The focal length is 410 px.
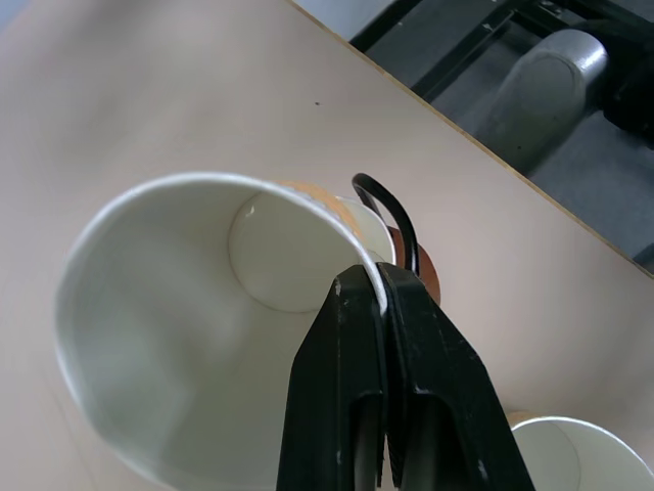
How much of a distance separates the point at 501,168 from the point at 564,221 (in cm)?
5.7

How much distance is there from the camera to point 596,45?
14.03 inches

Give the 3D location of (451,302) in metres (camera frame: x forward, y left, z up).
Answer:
(0.278, -0.085, -0.038)

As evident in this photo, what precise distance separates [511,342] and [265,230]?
0.645 ft

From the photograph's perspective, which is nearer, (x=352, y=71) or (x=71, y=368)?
(x=71, y=368)

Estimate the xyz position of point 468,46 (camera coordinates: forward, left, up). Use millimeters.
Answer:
(1027, -363, 518)

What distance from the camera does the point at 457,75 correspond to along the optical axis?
1.031m

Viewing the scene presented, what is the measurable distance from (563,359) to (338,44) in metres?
0.301

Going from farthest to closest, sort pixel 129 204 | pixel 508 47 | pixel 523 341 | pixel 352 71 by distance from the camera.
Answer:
pixel 508 47 → pixel 352 71 → pixel 523 341 → pixel 129 204

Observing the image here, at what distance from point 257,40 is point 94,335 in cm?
35.9

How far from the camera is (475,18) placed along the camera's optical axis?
3.394ft

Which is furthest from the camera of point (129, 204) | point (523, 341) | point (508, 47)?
point (508, 47)

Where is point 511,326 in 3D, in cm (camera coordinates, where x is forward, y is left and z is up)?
(26.5, -12.2, -5.2)

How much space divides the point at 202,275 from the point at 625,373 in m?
0.258

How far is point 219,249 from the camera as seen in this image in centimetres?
14.1

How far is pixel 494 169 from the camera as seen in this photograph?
29.4 centimetres

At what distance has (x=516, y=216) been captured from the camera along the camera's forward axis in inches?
11.09

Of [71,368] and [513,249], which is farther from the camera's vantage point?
[513,249]

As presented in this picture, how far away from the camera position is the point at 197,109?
37.2cm

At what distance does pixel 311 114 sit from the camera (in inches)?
13.44

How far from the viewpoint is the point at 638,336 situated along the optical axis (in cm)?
24.6

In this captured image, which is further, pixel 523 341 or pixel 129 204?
pixel 523 341

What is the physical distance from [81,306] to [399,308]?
6.2 centimetres
